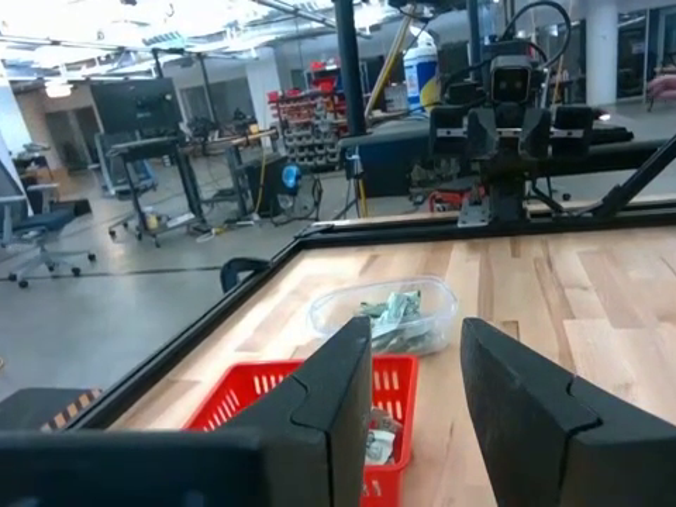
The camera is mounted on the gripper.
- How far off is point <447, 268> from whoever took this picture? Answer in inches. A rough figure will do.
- 19 inches
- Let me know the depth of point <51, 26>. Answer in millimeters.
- 4018 millimeters
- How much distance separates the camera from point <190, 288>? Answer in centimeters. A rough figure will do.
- 263 centimeters
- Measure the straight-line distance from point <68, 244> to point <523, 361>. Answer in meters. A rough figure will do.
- 4.44 meters
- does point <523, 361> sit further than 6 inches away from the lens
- Nope
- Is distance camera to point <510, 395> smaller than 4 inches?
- Yep
